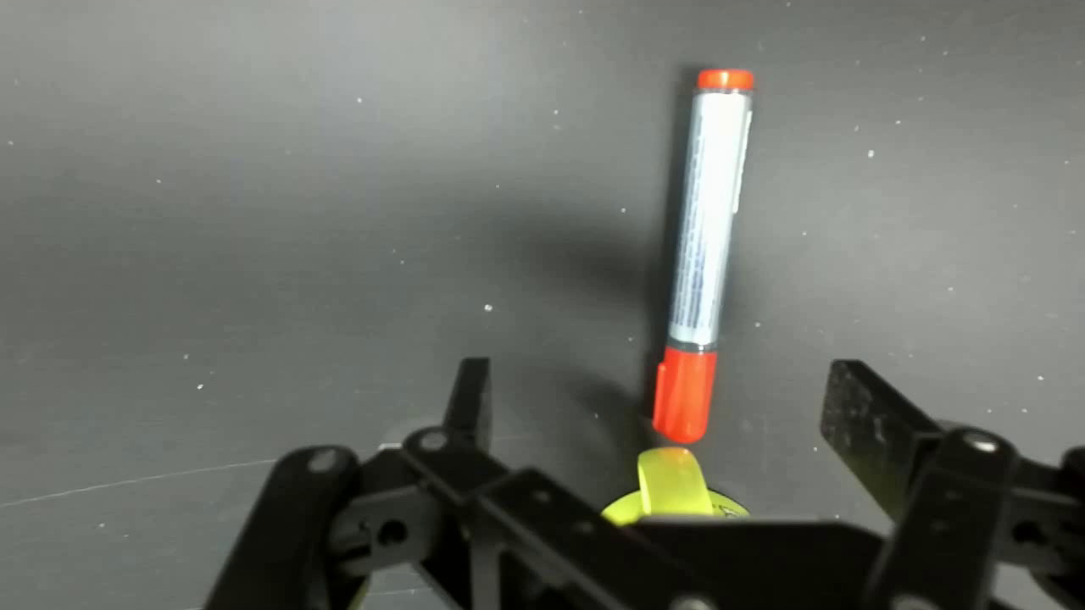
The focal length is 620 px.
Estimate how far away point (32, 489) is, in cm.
26.4
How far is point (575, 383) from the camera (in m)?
0.240
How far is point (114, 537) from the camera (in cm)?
26.8
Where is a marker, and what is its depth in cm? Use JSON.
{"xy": [714, 155], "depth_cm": 20.0}
